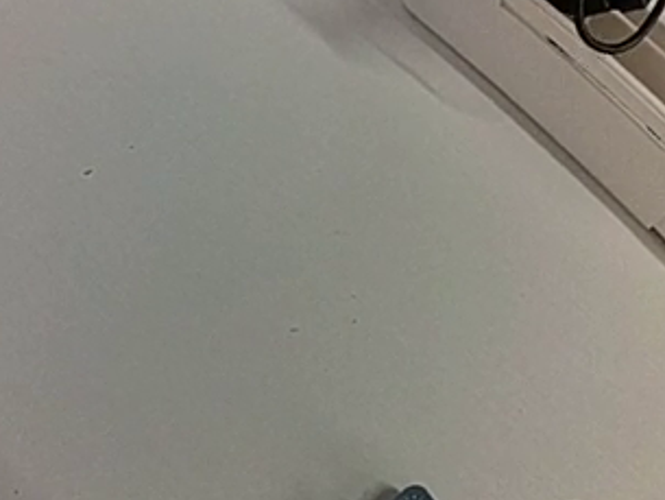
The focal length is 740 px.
**Question:** How far does the camera sit from pixel 162,448? Roughly is fine.
**Answer:** 23cm

**Question:** Tell me the distance between the camera and pixel 389,282. Roughly is fine.
**Answer:** 30cm

**Question:** From where this photo was taken, how far away is pixel 417,298? Roughly is fine.
**Answer:** 30cm

